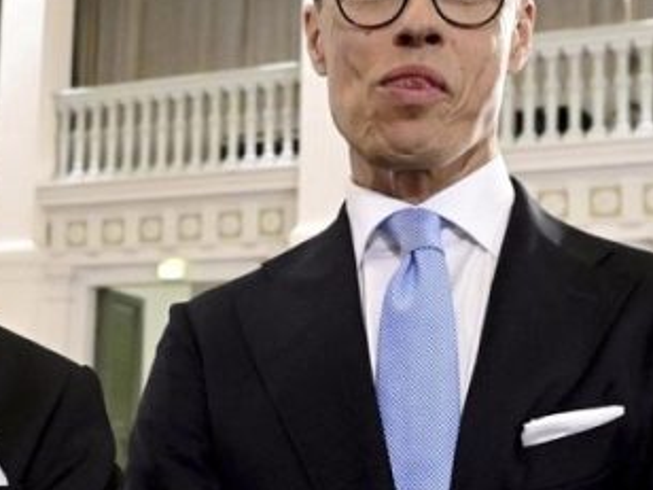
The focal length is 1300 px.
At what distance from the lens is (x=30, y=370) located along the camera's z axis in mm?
1206

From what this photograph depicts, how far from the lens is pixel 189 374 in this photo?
146 centimetres

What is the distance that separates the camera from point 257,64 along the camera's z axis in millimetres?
11466

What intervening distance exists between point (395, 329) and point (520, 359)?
14 cm

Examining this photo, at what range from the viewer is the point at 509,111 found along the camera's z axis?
9.04m

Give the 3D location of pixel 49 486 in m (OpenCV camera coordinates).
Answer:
(-0.25, 0.22, 1.14)

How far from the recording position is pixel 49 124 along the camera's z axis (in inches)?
407

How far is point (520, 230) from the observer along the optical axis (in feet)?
4.80

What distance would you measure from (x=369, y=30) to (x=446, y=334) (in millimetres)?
332

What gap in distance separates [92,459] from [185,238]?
8623 mm

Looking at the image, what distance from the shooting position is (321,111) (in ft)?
30.3

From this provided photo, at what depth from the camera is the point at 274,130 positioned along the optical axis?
32.3ft

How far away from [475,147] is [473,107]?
0.18ft

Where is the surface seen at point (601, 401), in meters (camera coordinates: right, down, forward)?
(0.27, 0.16, 1.33)

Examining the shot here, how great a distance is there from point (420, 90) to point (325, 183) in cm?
772

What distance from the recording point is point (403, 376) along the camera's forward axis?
53.9 inches

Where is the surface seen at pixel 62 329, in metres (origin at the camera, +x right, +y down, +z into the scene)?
(-2.05, 0.65, 9.90)
